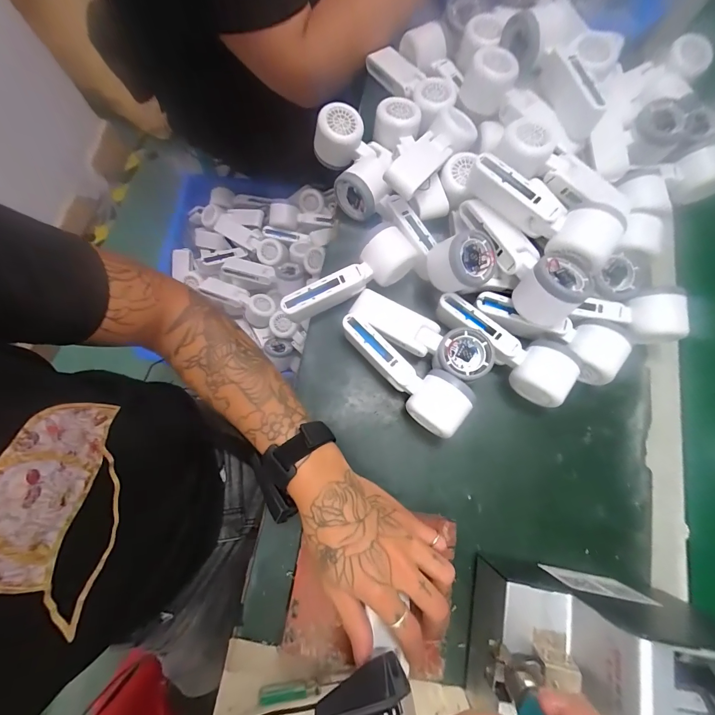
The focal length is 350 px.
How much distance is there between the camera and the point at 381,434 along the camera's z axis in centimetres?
39.2

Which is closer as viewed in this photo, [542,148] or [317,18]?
[542,148]

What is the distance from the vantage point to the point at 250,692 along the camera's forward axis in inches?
12.99

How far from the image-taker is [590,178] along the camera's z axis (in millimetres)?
392

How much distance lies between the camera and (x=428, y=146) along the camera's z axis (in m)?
0.397

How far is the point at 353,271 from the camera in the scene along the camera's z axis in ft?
1.281

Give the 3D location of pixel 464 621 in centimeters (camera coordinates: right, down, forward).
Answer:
(10.6, 26.2, 34.7)

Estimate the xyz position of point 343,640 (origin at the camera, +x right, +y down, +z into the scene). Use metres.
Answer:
(-0.013, 0.248, 0.307)

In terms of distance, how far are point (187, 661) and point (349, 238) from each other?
0.576 metres

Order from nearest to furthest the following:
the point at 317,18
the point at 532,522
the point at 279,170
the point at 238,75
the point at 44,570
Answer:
the point at 44,570 < the point at 532,522 < the point at 317,18 < the point at 238,75 < the point at 279,170

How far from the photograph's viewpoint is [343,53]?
49.9 cm

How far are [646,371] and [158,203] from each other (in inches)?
54.02

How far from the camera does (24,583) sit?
22.7 centimetres

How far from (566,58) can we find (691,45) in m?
0.235

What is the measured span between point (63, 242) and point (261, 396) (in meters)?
0.192

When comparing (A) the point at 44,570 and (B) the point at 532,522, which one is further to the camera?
(B) the point at 532,522

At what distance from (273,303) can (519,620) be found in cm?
63.0

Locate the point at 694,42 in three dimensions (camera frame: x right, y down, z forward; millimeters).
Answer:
(429, -400, 444)

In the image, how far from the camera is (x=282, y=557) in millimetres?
363

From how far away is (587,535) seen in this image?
1.188 ft

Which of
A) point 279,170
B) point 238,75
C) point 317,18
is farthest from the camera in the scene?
point 279,170

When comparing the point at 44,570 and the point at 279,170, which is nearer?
the point at 44,570

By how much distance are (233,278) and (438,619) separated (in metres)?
0.647
